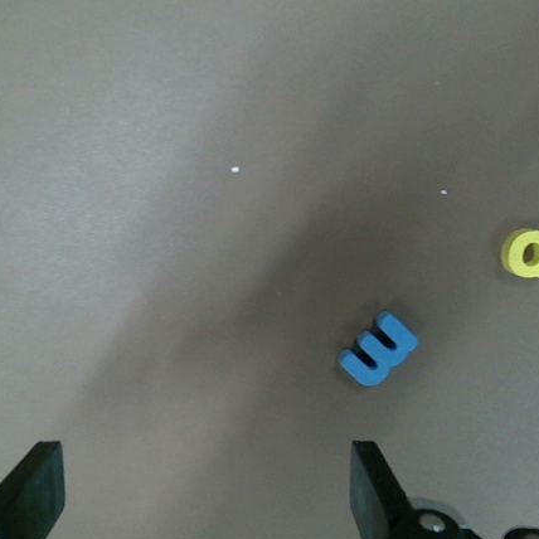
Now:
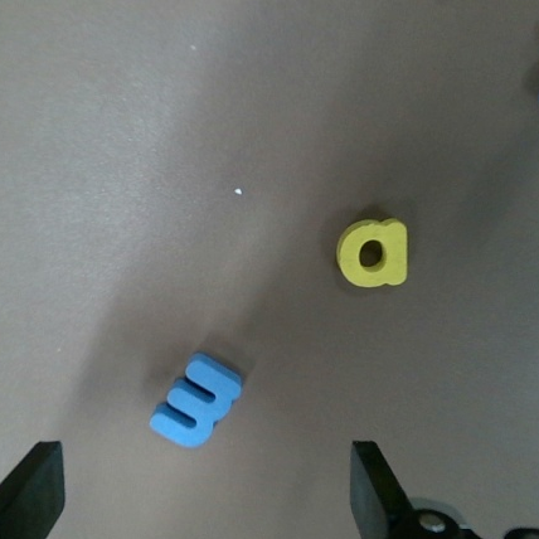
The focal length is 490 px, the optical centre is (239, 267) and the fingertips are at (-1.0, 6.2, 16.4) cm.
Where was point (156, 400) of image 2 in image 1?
[345, 344]
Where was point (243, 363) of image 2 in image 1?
[418, 323]
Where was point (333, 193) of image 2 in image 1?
[508, 204]
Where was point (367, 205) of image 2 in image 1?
[530, 218]
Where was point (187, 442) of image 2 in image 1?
[365, 381]
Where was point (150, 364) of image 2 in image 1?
[345, 315]
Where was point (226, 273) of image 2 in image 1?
[417, 252]
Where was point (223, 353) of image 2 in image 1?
[405, 313]
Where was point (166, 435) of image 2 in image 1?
[351, 372]
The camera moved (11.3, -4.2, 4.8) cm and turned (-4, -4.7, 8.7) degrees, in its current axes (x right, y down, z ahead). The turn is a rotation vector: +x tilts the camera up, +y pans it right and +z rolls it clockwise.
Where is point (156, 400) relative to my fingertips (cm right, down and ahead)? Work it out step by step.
Same point in image 1: (345, 344)
Lens distortion: small
Corrected for the turn = (345, 344) rotated by (4, 4.7, -8.7) degrees = (395, 291)
Disparity in x = 395 - 156 = 239 px
Pixels from centre = 395 - 239 = 156 px
Depth = (focal length · move right - pixels from centre · move ahead) / disparity = (490 · 11.3 - 156 · 4.8) / 239 = (5537 - 748.8) / 239 = 4788.2 / 239 = 20.0 cm
Right of the camera = (x - centre x) · depth / focal length = (156 - 239) · 20.0 / 490 = -3.4 cm
Down from the camera = (y - centre y) · depth / focal length = (400 - 267) · 20.0 / 490 = 5.4 cm
Offset = (right, down, depth) - fingertips = (-3.4, 5.4, 20.0) - (-1.0, 6.2, 16.4) = (-2.4, -0.8, 3.6) cm
Between the fingers? no
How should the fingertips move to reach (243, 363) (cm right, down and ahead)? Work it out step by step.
Same point in image 1: (418, 323)
Lens distortion: small
Corrected for the turn = (418, 323) rotated by (4, 4.7, -8.7) degrees = (468, 258)
Disparity in x = 468 - 243 = 225 px
Pixels from centre = 468 - 239 = 229 px
Depth = (focal length · move right - pixels from centre · move ahead) / disparity = (490 · 11.3 - 229 · 4.8) / 225 = (5537 - 1099.2) / 225 = 4437.8 / 225 = 19.7 cm
Right of the camera = (x - centre x) · depth / focal length = (243 - 239) · 19.7 / 490 = 0.2 cm
Down from the camera = (y - centre y) · depth / focal length = (363 - 267) · 19.7 / 490 = 3.9 cm
Offset = (right, down, depth) - fingertips = (0.2, 3.9, 19.7) - (-1.0, 6.2, 16.4) = (1.2, -2.3, 3.3) cm
Between the fingers? no
